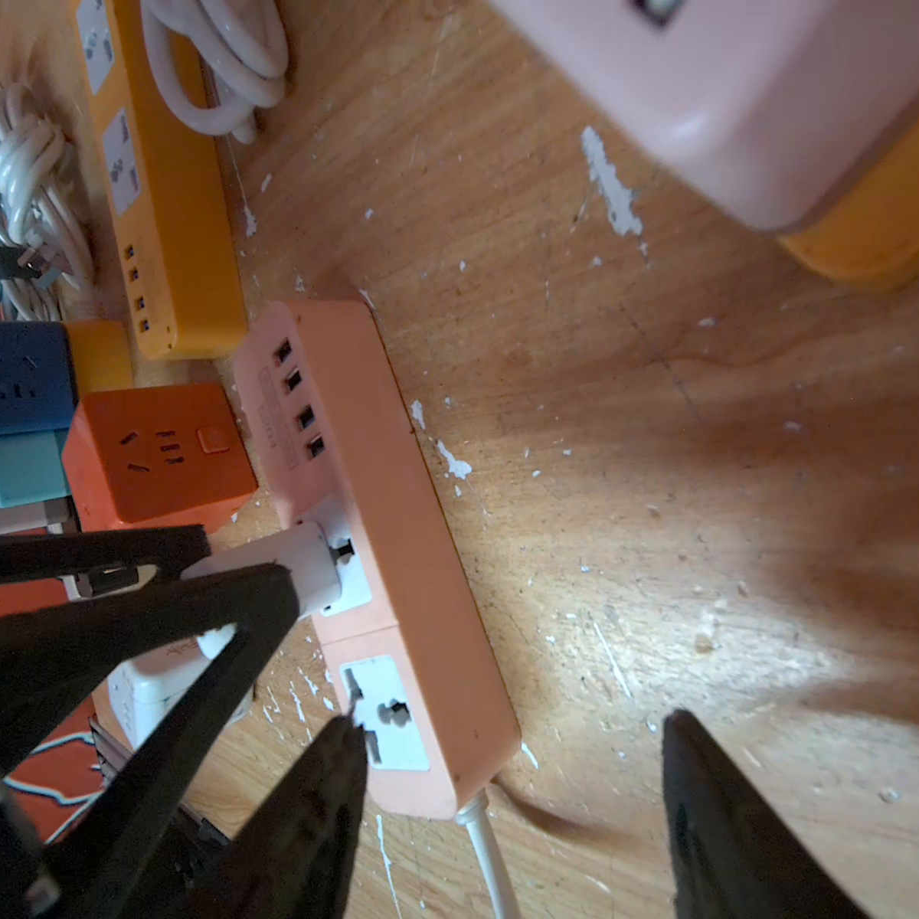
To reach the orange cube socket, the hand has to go left.
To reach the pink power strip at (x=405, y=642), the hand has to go left.
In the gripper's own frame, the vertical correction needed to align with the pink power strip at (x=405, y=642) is 0.029 m down.
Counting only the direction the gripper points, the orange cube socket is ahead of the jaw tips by 0.142 m.
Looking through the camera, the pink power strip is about 0.153 m away.
